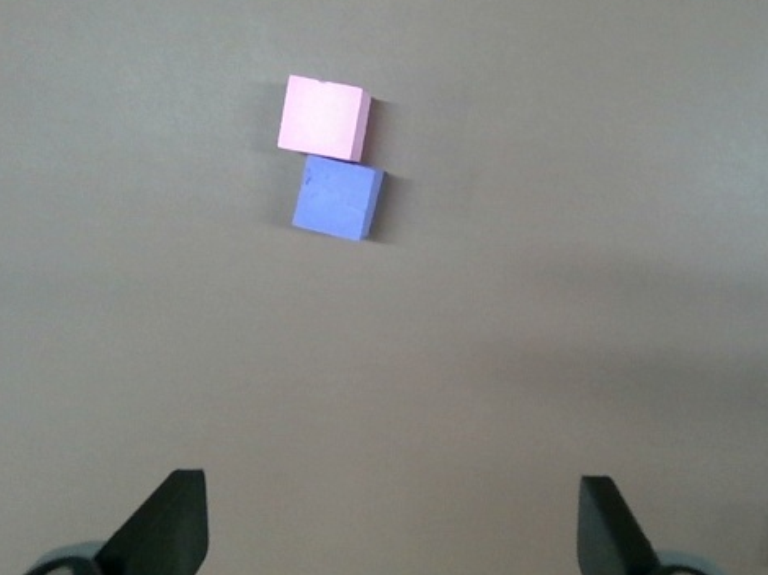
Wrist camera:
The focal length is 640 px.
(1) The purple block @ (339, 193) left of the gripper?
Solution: yep
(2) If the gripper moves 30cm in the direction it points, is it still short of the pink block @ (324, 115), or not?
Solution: yep
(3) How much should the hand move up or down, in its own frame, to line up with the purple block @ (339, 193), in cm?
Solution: up: 9.4cm
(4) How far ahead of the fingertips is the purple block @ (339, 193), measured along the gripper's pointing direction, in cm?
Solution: 37.6cm
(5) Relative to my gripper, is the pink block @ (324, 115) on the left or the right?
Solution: left
